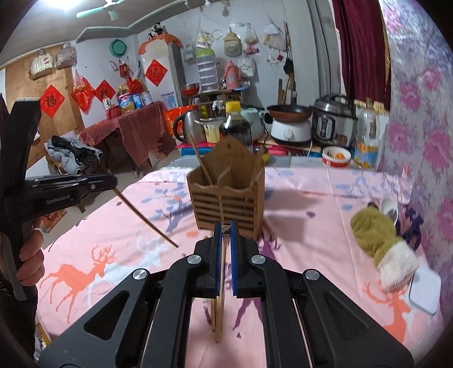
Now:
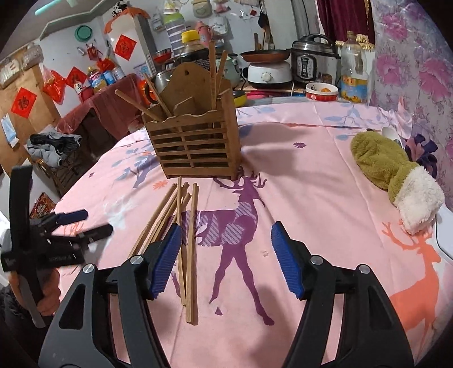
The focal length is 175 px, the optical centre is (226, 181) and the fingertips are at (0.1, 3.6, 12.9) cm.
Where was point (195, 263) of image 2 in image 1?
[223, 302]
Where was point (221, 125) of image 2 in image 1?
[254, 201]
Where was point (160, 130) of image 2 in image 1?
[201, 193]
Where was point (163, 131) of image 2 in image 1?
[204, 194]
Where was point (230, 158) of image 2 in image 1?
[255, 225]
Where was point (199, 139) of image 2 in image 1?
[234, 207]
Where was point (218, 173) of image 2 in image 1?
[244, 234]
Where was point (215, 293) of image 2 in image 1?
[237, 323]
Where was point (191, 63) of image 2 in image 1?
[234, 138]
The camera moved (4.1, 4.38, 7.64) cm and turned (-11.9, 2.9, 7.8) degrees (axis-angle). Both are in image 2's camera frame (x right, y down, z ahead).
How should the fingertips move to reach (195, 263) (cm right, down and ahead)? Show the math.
Match in image 1: (223, 302)
Lens distortion: too large to triangulate
Depth ≈ 18.2 cm
Right of the camera ≈ -3.6 cm
Down from the camera ≈ 9.5 cm
Offset = (right, down, depth) - fingertips = (-3.6, 9.5, 18.2) - (0.1, 3.6, 12.9) = (-3.7, 5.9, 5.3) cm
If I closed now, would that point be between the fingertips? no
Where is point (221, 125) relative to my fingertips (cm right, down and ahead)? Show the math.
Match in image 1: (254, 201)
Lens distortion: too large to triangulate
Depth ≈ 23.4 cm
Right of the camera ≈ -0.8 cm
Down from the camera ≈ -7.7 cm
Offset = (right, down, depth) - fingertips = (-0.8, -7.7, 23.4) - (0.1, 3.6, 12.9) = (-0.9, -11.3, 10.5) cm
If I closed now, would that point be between the fingertips? no
